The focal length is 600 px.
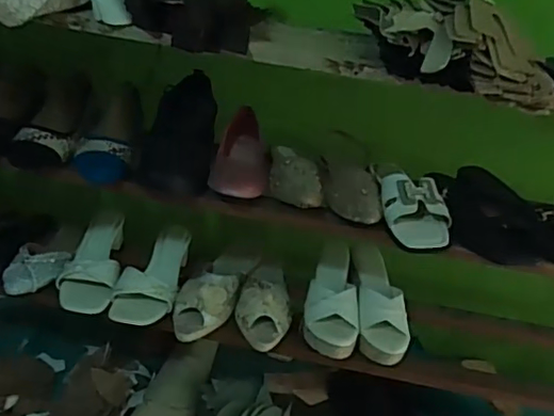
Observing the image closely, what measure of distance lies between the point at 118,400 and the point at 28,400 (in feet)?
0.538

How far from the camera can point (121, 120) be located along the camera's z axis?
88.0 centimetres

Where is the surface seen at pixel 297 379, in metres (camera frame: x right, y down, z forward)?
(0.041, 0.342, 1.200)

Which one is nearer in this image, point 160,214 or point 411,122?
point 411,122

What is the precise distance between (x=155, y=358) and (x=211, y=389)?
202mm

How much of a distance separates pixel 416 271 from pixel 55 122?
0.796 m

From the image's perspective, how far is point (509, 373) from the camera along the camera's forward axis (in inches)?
49.66

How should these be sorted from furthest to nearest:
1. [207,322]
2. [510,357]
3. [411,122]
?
[510,357], [411,122], [207,322]

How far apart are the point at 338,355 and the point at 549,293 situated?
565mm

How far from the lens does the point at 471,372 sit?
50.61 inches

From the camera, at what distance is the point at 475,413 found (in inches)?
47.44

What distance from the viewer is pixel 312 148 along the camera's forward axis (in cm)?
104.3

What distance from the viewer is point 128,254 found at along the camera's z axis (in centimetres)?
108.1

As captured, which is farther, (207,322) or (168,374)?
(168,374)

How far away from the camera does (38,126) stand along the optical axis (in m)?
0.824

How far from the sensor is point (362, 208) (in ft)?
2.601

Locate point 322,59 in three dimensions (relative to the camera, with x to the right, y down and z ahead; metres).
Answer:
(0.055, -0.180, 0.730)

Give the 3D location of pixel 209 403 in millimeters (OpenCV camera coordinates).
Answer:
(-114, 328, 1000)

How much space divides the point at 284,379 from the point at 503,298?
0.477 m

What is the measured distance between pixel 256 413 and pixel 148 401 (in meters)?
0.184

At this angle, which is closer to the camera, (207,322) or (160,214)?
(207,322)

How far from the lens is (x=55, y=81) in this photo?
3.074 feet

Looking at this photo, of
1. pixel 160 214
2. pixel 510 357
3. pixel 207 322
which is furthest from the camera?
pixel 510 357
